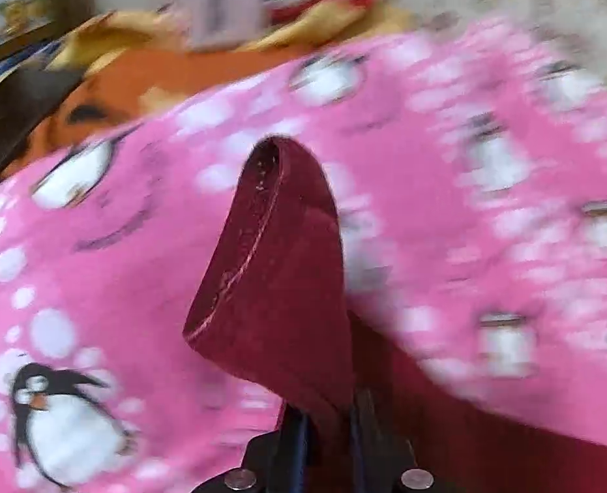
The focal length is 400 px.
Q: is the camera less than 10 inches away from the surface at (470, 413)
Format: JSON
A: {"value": true}
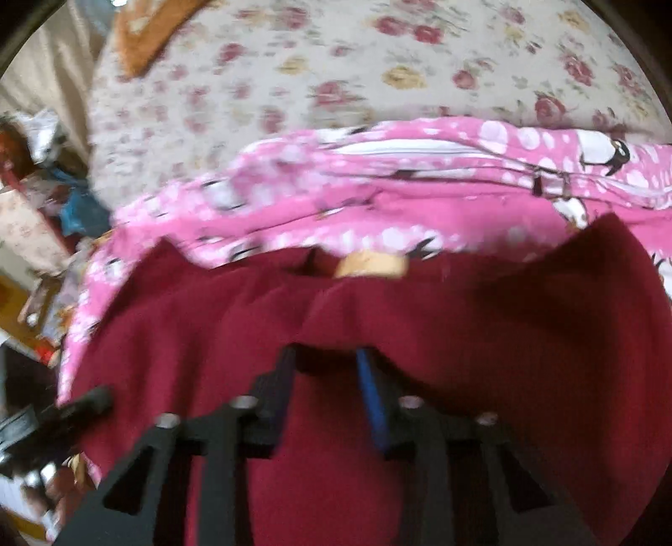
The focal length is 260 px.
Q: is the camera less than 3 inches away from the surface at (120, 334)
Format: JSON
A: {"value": false}
